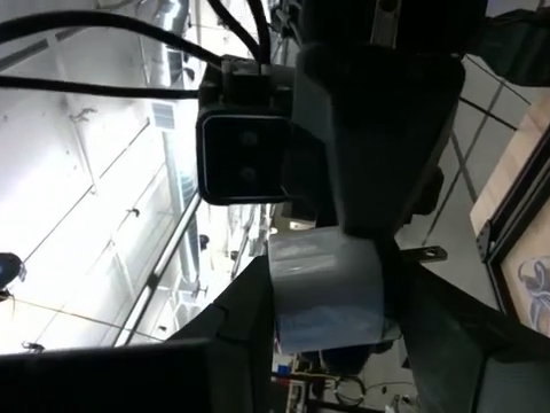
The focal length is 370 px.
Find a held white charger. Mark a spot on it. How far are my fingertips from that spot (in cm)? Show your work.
Where the fingertips would meet: pixel (349, 275), depth: about 11.0 cm
Held white charger: pixel (327, 287), depth: about 9.1 cm
Ahead = object depth - fingertip depth = 9.1 - 11.0 = -1.9 cm
Right of the fingertips: about -0.7 cm
Down from the fingertips: about 0.0 cm
Total distance = sqrt(ahead^2 + right^2 + down^2) = sqrt((-1.9)^2 + (-0.7)^2 + 0.0^2) = 2.0 cm
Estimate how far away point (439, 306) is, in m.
0.08
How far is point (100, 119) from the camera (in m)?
2.93
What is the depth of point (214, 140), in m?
0.17
